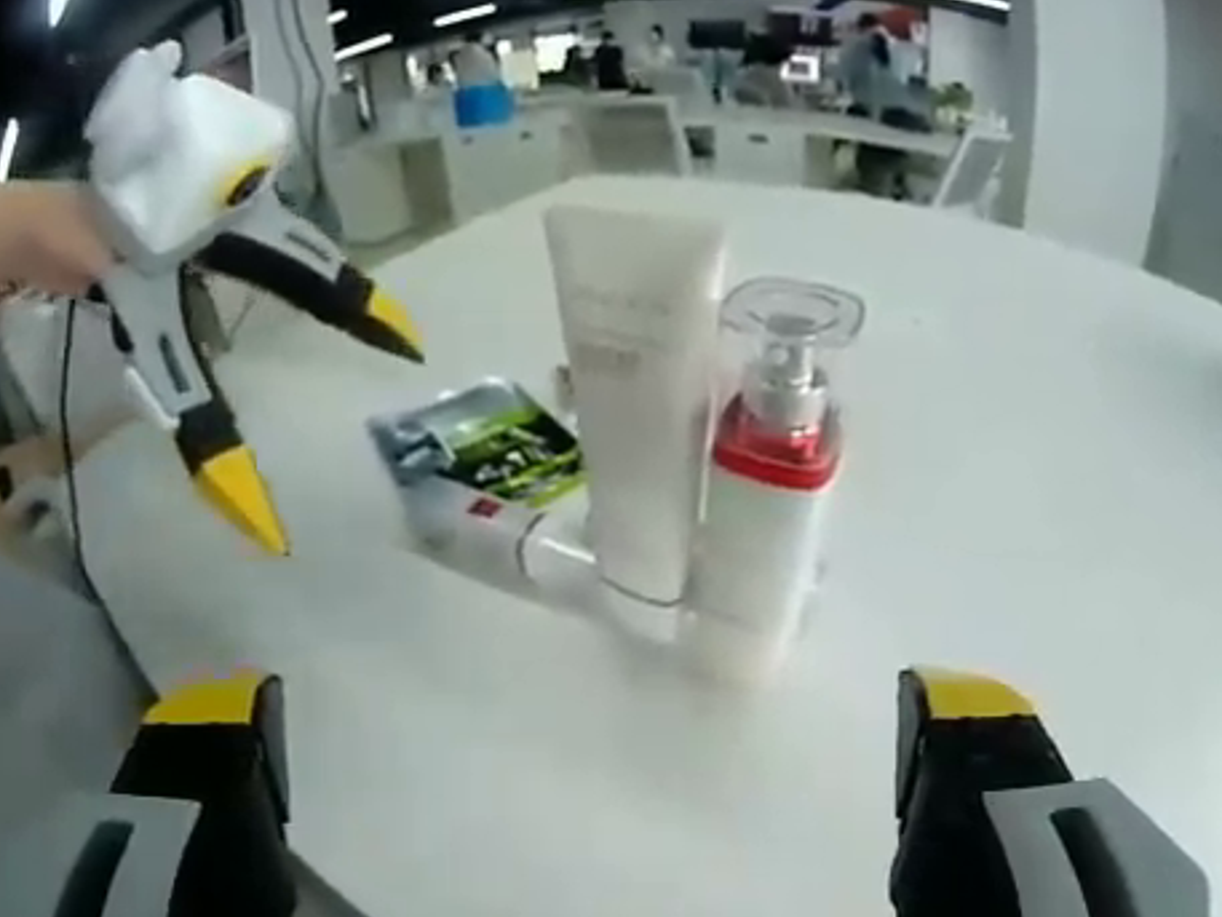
more distant of the red label seen at <485, 506> / the tall white tube seen at <635, 388> = red label
the tall white tube seen at <635, 388> width across (inches) = 1.8
depth to the green-and-black packet seen at <482, 437> (inches) = 15.4
